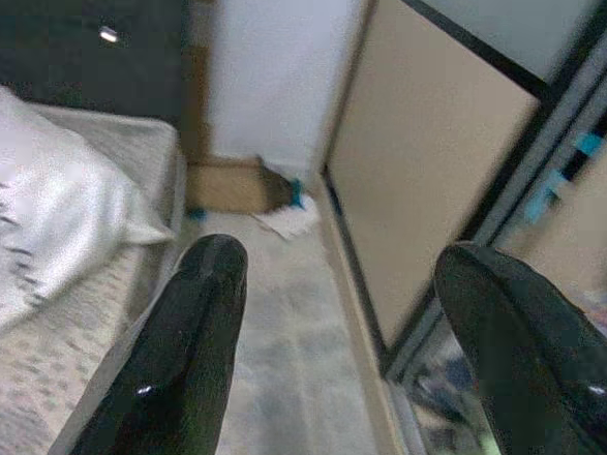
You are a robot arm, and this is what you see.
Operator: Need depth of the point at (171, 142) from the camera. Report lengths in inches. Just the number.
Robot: 34.6
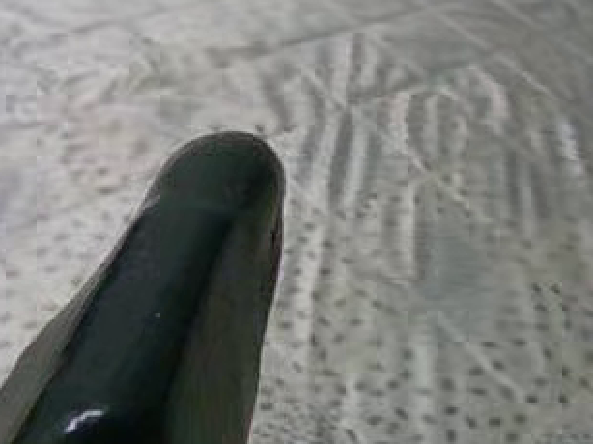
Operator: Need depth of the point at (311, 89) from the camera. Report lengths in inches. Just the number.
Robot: 26.9
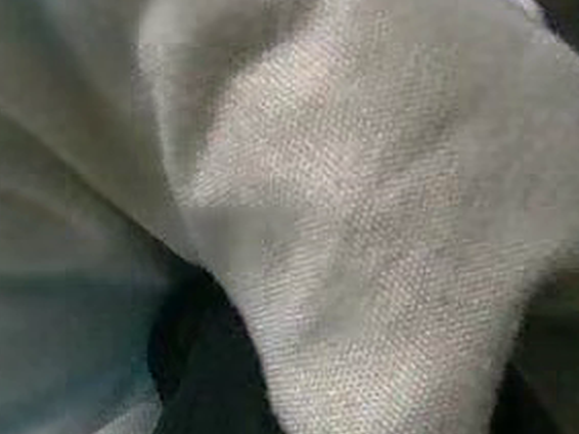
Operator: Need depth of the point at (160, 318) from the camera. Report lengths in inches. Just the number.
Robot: 3.7
